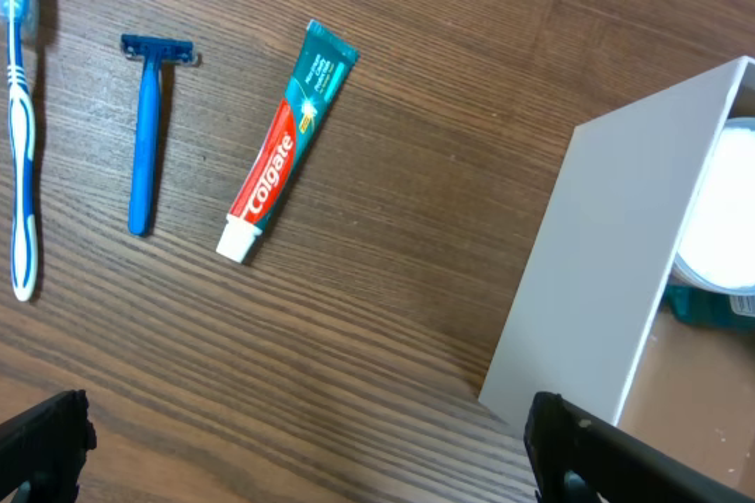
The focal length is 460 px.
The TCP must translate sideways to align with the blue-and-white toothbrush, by 0.161 m left.
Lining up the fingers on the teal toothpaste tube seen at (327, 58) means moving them 0.010 m right and 0.058 m up.
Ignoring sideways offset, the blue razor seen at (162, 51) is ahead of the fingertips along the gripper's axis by 0.209 m.
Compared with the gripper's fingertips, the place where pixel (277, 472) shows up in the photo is lower.
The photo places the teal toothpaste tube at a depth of 0.262 m.
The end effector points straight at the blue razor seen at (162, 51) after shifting 0.083 m left and 0.062 m up.
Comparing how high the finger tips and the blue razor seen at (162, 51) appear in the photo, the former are lower.
